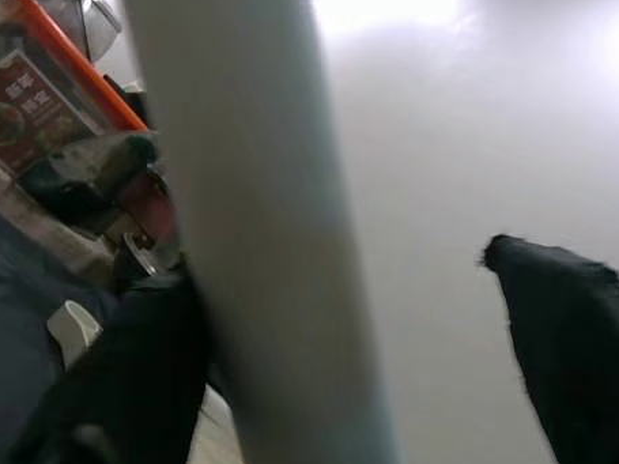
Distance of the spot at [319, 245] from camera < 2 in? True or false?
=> false
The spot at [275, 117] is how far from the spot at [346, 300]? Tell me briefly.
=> Somewhere around 1.2 in.
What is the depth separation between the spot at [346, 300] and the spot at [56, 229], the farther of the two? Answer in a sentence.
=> The spot at [56, 229] is 43.7 in farther back.
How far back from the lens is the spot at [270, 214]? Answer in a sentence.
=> The spot at [270, 214] sits about 3.1 in away.
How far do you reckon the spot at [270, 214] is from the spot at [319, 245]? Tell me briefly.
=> About 0.3 in.
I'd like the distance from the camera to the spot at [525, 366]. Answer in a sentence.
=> Its depth is about 3.6 in.
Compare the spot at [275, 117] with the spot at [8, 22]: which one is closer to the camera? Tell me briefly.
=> The spot at [275, 117], it seems.
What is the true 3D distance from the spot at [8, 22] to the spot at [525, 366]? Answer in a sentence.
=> I'd say 51.3 in.
